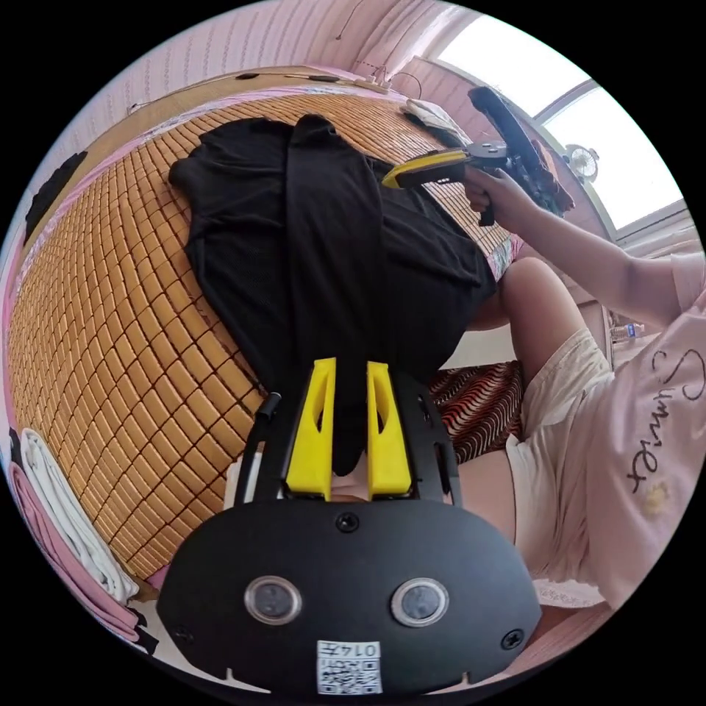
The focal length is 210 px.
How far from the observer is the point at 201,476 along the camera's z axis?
161 mm

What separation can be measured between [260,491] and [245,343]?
0.165 metres

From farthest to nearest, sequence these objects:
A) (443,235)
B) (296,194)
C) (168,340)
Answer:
(443,235) → (296,194) → (168,340)

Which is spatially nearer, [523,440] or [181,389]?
[181,389]

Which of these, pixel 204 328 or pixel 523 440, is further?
pixel 523 440

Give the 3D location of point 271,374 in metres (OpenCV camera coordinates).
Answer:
(-0.082, 0.014, 0.196)

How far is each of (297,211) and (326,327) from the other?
15.7 centimetres

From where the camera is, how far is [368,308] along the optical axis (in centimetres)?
23.9

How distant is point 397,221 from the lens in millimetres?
271

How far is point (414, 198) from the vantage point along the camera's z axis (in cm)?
29.9

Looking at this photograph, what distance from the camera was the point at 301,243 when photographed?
0.705ft

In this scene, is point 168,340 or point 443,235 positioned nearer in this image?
point 168,340

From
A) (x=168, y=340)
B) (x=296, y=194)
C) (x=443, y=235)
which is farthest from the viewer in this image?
(x=443, y=235)

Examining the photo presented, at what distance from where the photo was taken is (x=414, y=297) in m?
0.263

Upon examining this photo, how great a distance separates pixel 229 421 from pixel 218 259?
17.7 centimetres

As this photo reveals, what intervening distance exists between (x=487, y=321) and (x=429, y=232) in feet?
1.220

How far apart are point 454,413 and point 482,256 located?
0.316 meters

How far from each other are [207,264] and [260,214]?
9.0 centimetres

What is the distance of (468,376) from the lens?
489 millimetres

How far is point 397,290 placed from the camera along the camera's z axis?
255 millimetres

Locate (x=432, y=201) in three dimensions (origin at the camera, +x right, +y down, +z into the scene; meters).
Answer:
(0.151, -0.305, 0.312)

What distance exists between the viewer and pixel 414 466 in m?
0.065

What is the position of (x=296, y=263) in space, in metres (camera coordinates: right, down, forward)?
(-0.064, -0.108, 0.212)
